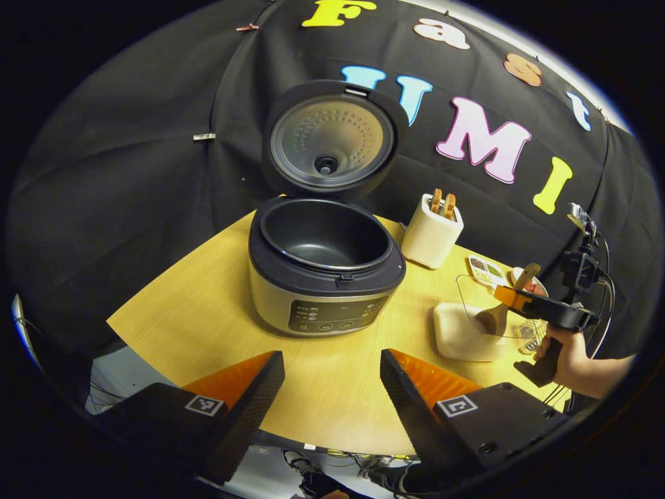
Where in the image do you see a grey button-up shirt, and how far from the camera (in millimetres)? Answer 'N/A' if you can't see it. N/A
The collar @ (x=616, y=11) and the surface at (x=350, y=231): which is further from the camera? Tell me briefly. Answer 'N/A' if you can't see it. N/A
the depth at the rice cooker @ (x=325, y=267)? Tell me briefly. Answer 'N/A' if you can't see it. Roughly 262mm.
